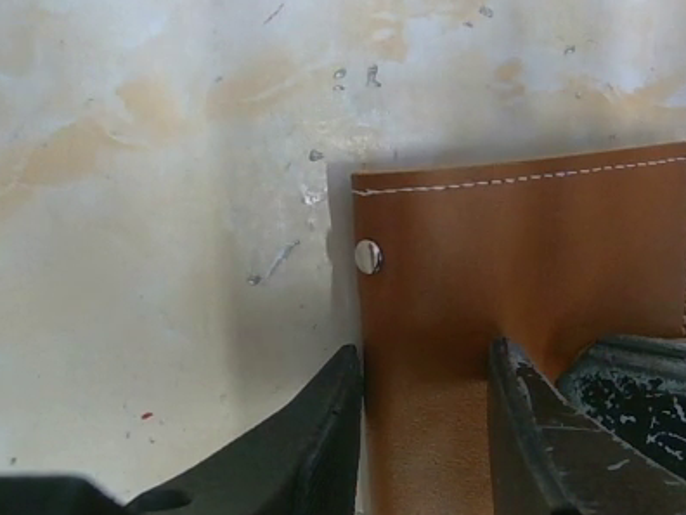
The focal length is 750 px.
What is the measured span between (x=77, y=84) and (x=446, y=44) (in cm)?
6.9

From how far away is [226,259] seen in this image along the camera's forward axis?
142 millimetres

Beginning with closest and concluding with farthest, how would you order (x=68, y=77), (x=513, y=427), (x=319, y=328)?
(x=513, y=427) < (x=68, y=77) < (x=319, y=328)

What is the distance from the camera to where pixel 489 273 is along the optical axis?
144mm

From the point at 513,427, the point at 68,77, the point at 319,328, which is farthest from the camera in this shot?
the point at 319,328

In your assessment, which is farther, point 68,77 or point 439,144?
point 439,144

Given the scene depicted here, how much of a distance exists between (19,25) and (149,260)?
0.04 meters

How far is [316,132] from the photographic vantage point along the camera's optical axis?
0.471 ft

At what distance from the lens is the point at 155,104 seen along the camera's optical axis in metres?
0.13

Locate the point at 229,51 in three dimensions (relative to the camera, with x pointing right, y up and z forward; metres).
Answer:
(-0.020, 0.037, 0.136)

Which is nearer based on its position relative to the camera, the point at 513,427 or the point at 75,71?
the point at 513,427

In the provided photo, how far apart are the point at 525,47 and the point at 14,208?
0.10m

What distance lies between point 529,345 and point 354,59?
0.220 ft

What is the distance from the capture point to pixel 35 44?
0.12 metres

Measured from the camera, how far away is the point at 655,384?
13.4 cm

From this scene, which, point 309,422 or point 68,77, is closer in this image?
point 309,422

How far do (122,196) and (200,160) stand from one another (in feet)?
0.05

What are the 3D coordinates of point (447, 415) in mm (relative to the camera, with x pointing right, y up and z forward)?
(21, -32, 150)

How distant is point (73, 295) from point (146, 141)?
29 millimetres

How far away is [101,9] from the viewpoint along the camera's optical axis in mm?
128

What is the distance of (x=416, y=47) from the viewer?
0.15 metres

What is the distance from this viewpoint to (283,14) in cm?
13.8

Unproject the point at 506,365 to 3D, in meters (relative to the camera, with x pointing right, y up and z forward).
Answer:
(0.029, -0.019, 0.127)
